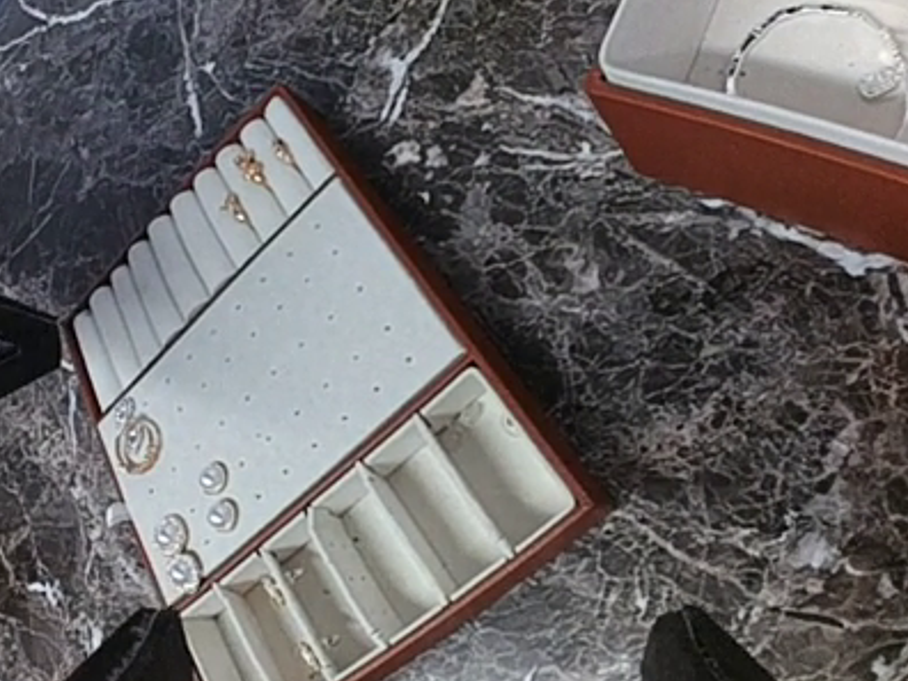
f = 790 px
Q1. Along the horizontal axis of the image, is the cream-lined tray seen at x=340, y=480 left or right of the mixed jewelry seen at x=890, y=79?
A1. left

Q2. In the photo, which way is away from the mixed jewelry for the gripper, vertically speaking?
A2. down

